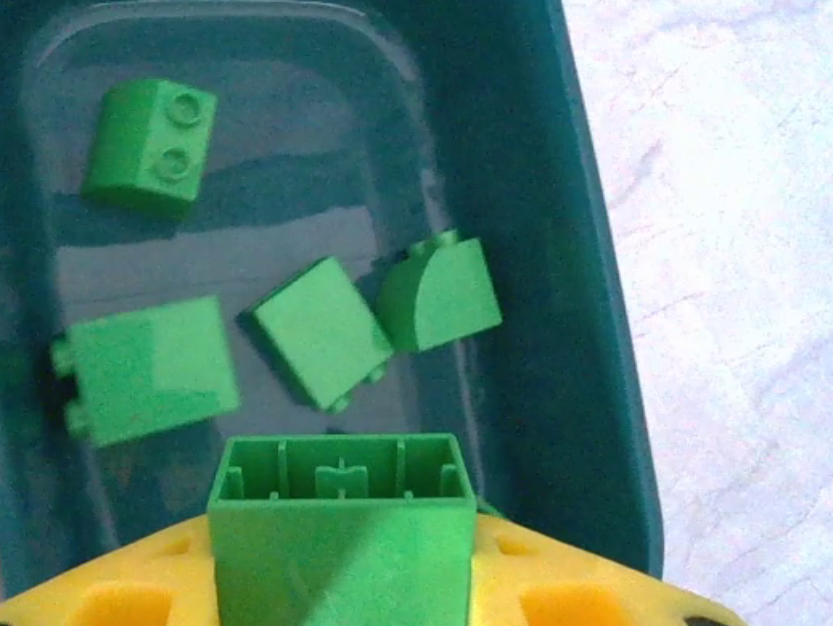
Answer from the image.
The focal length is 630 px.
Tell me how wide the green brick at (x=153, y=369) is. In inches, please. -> roughly 1.5 in
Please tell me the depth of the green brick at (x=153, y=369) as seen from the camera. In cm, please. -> roughly 16.3 cm
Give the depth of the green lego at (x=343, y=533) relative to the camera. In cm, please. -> roughly 7.2 cm
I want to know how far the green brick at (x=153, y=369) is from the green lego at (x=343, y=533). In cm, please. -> roughly 10.4 cm
